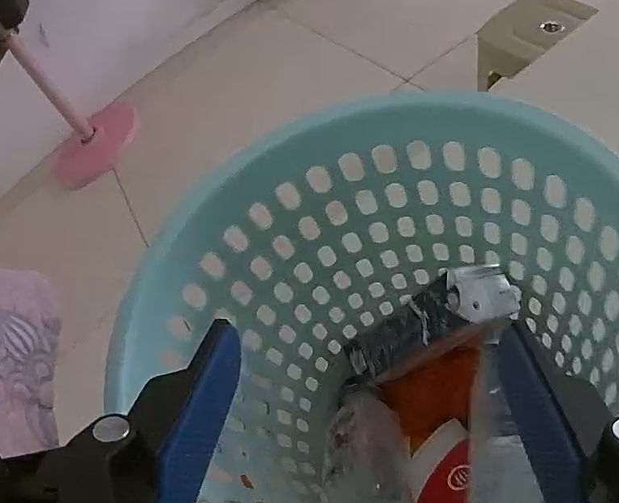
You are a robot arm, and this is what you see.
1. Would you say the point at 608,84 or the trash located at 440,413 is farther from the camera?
the point at 608,84
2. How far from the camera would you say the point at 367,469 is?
approximately 305 mm
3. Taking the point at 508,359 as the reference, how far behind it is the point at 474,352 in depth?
approximately 236 mm
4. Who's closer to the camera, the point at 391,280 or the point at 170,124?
the point at 391,280
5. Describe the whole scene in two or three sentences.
A round, pale teal plastic basket full of holes stands on a beige tiled floor, with crumpled wrappers, clear plastic and something orange and red at the bottom. Two dark blue and black gripper fingers reach in from the lower edge of the view. A pink stand with a flat base is at the upper left, and a patterned, pale purple item is at the left edge.
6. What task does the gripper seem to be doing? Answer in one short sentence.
It seems to be putting items into, or picking them out of, a basket that holds what looks like rubbish.
